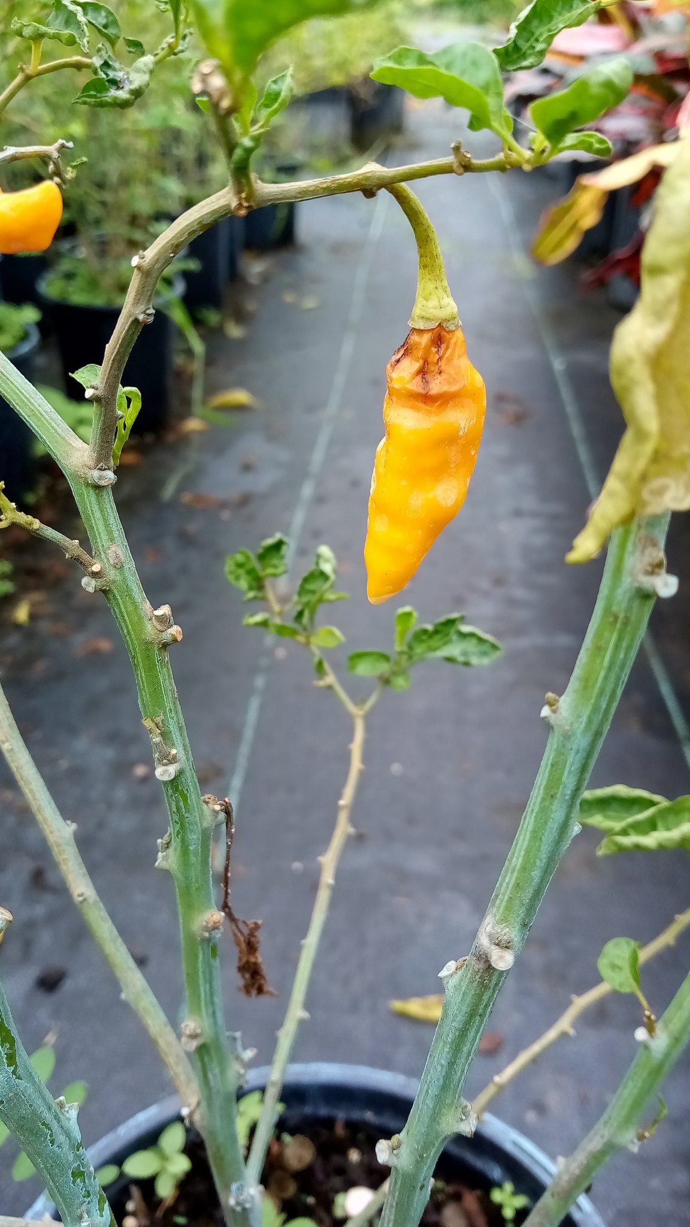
Question: How wide is the yellow pepper @ (x=424, y=425) from the gripper's point of view, in meters?
Answer: 0.021 metres

Question: How wide must the gripper open to fit around the pepper stem @ (x=429, y=266), in meters?
Answer: 0.005 metres

Question: Guess the length of the yellow pepper @ (x=424, y=425). Answer in meters.
Answer: 0.085 metres

Question: What's the physical length of the pepper stem @ (x=429, y=266), in meters?
Answer: 0.031 metres

Question: How much distance separates the camera from the yellow pepper @ (x=424, y=425), in meters?
Answer: 0.266 metres

